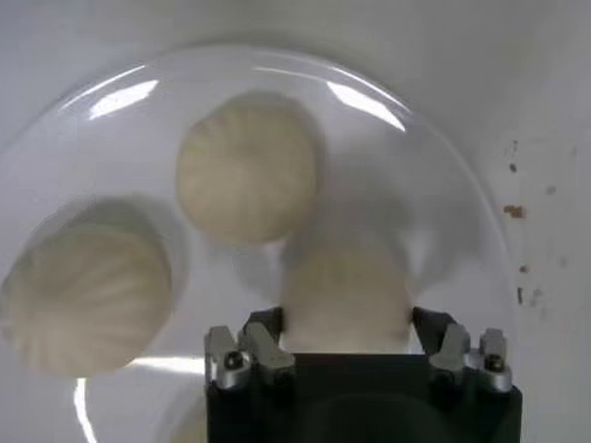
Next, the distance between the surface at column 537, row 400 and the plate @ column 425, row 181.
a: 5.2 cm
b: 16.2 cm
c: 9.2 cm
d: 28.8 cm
b
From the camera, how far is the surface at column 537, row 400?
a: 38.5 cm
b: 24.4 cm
b
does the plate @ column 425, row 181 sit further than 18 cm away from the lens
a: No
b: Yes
b
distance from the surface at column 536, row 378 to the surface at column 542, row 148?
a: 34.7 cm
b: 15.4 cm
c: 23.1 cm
b
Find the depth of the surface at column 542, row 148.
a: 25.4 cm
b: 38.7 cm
a
